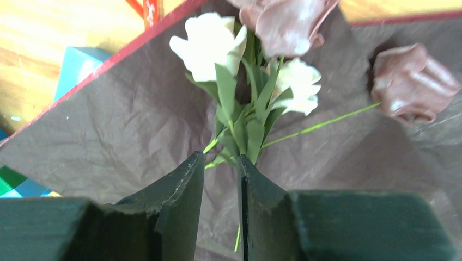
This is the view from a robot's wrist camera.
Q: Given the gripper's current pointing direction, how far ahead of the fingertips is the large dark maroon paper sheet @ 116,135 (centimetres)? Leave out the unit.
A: 3.0
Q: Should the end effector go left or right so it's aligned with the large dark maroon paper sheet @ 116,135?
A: left
